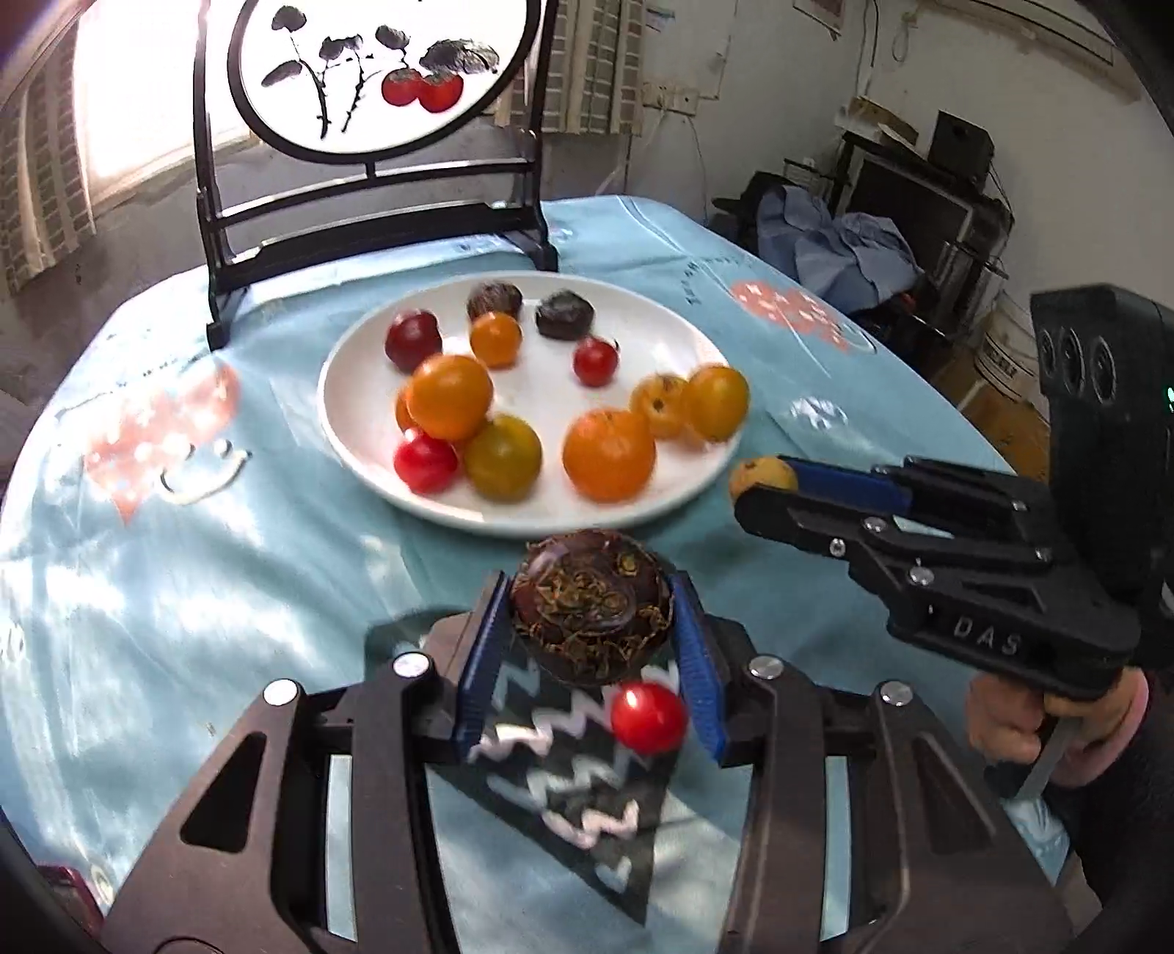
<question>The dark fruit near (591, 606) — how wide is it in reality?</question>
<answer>0.039m</answer>
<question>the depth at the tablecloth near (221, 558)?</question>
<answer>0.171m</answer>
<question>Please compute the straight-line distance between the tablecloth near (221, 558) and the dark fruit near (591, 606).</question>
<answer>0.200m</answer>
